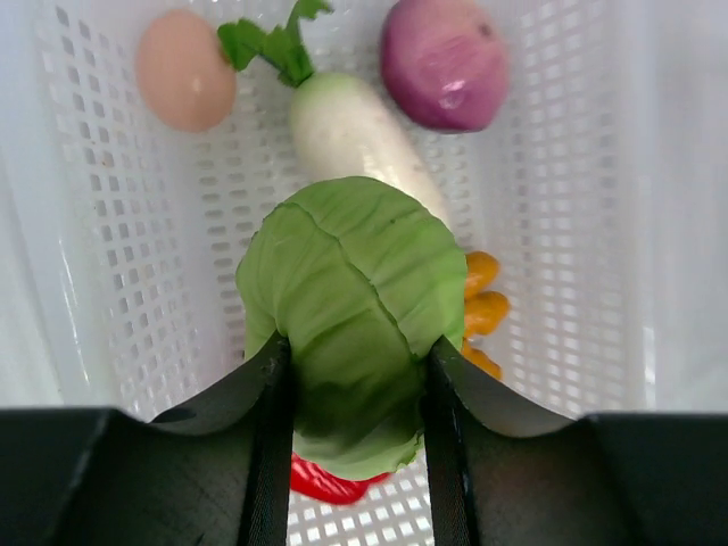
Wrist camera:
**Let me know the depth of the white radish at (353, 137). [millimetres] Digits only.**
223

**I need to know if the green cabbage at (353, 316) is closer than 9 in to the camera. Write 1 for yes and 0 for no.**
1

